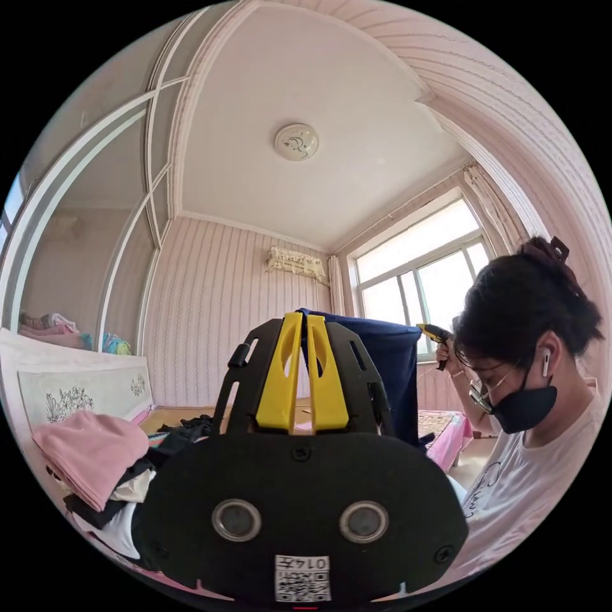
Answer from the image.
The distance between the lens and the spot at pixel (211, 370) is 2.2 m.
The depth of the spot at pixel (204, 257) is 2.4 m.
The distance from the camera to the spot at pixel (368, 199) exceeds that to the spot at pixel (275, 426) by 2.5 m.
In terms of distance to the camera, between the spot at pixel (204, 192) and the spot at pixel (422, 278) the larger belongs to the spot at pixel (422, 278).
